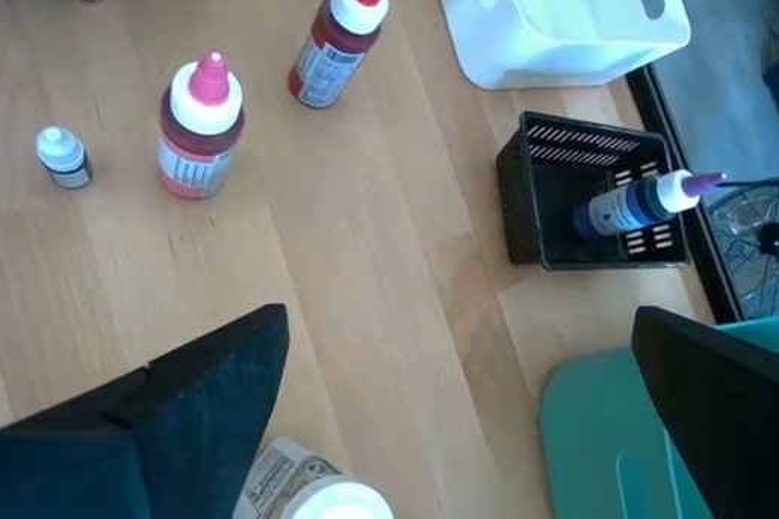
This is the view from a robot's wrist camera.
**Question:** How far past the fingertips, in the pointing direction, is the black basket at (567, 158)?
**Answer:** 12.3 inches.

**Question:** What's the straight-line gap from fingertip to the tiny white-capped bottle?
**Answer:** Close to 8.5 inches.

**Question:** Side offset from my fingertips to the black basket?
**Answer:** About 4.4 inches to the right.

